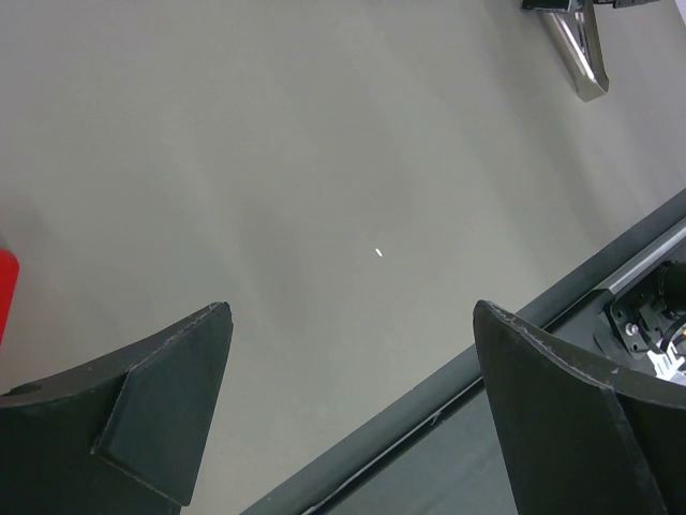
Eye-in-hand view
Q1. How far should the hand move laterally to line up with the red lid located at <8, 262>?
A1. I'd say 21.5 cm left.

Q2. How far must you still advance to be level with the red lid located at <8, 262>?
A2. That'd be 8.1 cm.

